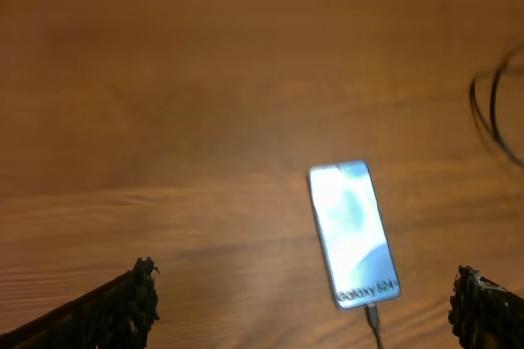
The distance separating the phone from the fingertips is 10.4 inches.
